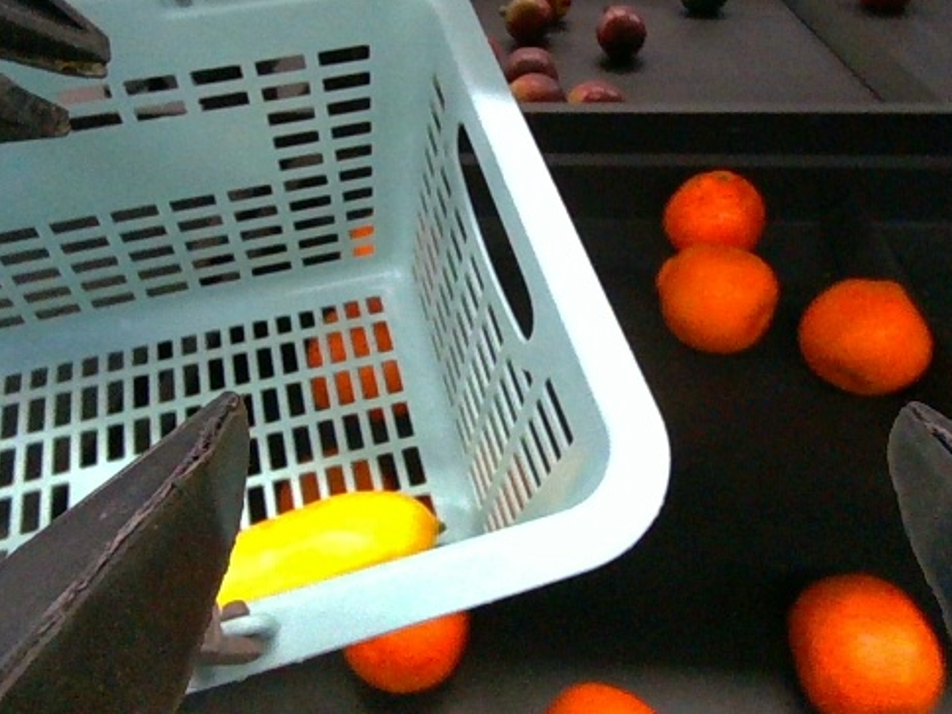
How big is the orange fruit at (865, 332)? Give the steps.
Actual size ≈ 9.1 cm
Endpoints: (865, 280), (865, 394)
Size in pixels = 394 - 280 = 114 px
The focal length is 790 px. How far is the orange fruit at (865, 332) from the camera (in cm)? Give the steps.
Depth = focal length · actual size / size in pixels = 790 · 9.1 / 114 = 63.1 cm
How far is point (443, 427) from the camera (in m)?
0.411
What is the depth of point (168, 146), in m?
0.384
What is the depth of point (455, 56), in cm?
32.9
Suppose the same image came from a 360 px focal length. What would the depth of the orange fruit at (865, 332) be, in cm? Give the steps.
Depth = focal length · actual size / size in pixels = 360 · 9.1 / 114 = 28.7 cm
